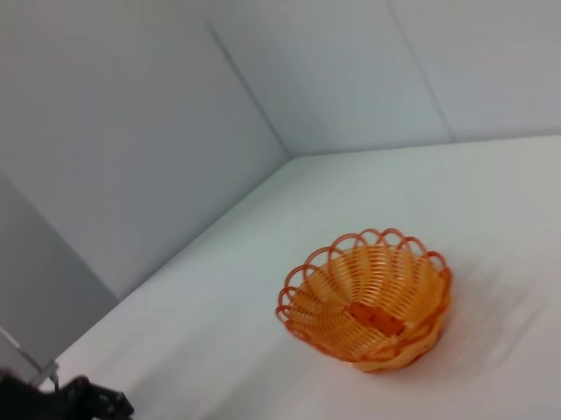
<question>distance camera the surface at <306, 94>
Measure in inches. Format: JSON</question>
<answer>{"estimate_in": 32.0}</answer>
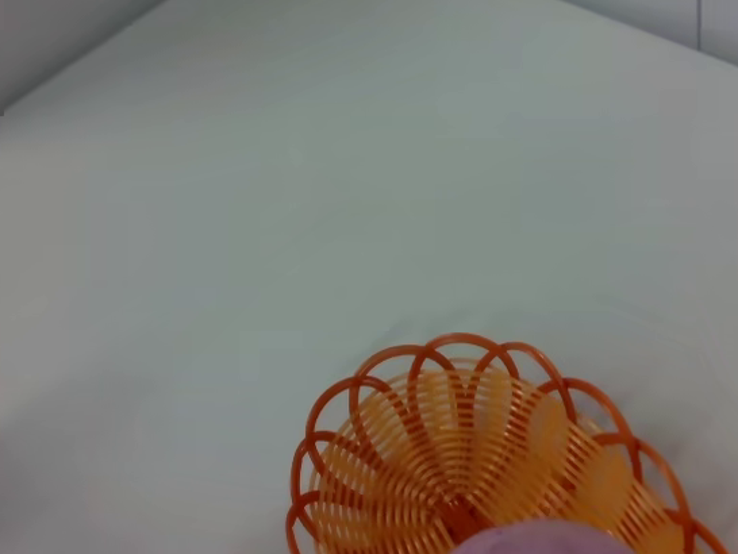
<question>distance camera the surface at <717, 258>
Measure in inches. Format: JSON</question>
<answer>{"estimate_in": 14.1}</answer>
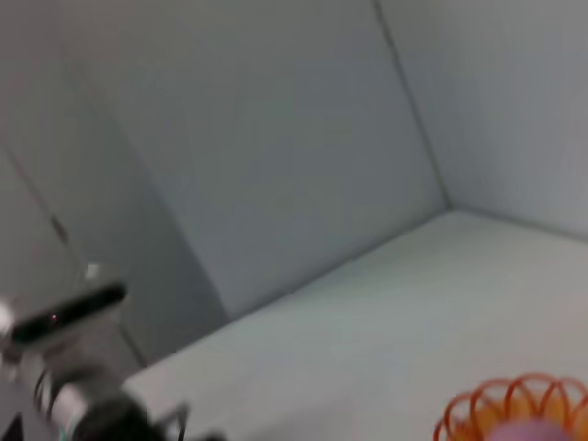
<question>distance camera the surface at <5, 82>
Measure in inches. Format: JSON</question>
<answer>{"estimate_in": 31.7}</answer>
